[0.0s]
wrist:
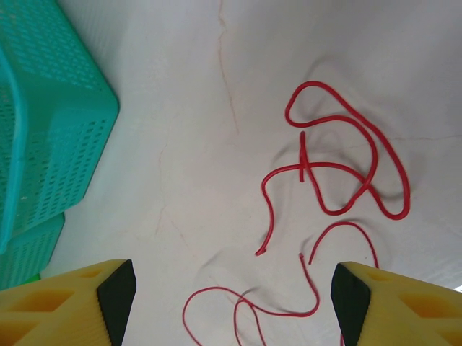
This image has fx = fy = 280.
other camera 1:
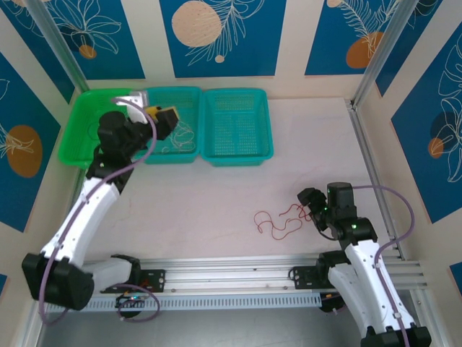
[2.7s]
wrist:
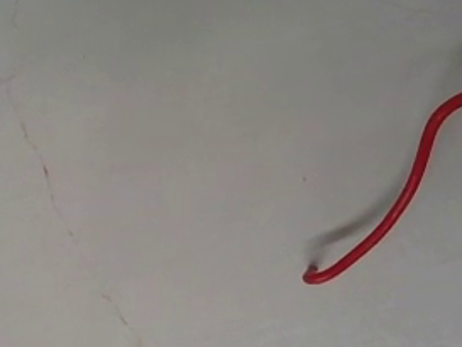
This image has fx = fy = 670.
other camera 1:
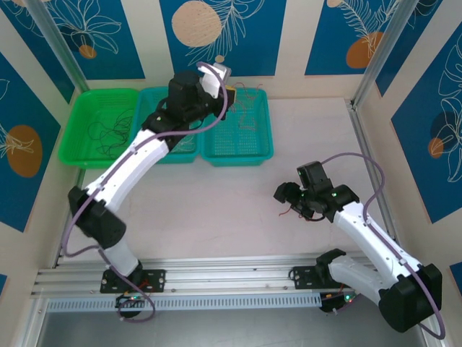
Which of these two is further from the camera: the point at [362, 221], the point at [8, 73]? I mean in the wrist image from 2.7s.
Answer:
the point at [8, 73]
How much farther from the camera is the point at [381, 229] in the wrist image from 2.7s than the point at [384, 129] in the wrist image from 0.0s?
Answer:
3.6 cm
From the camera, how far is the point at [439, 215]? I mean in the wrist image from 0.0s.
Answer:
13.9 cm
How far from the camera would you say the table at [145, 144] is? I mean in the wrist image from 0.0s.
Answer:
29.0 cm
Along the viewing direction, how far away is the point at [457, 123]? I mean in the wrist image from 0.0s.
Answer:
13.0 cm
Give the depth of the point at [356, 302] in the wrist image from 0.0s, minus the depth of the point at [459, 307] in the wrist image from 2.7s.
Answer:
-10.4 cm
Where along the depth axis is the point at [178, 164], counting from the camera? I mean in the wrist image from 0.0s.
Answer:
26.2 cm
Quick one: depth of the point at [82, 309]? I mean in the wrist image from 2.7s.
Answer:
22.5 cm
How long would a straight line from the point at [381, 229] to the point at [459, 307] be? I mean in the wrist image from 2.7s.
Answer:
2.8 cm
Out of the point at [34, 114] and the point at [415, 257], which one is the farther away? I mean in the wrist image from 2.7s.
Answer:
the point at [34, 114]
